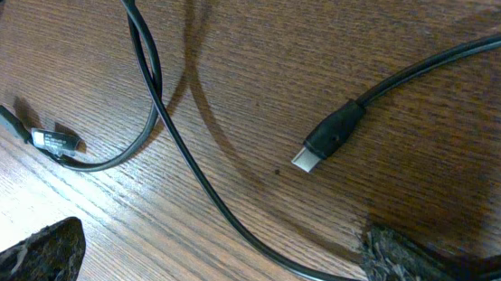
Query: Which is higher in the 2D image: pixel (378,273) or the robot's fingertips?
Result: the robot's fingertips
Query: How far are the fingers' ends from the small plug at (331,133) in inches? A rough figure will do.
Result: 2
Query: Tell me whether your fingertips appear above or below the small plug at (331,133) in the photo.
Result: below
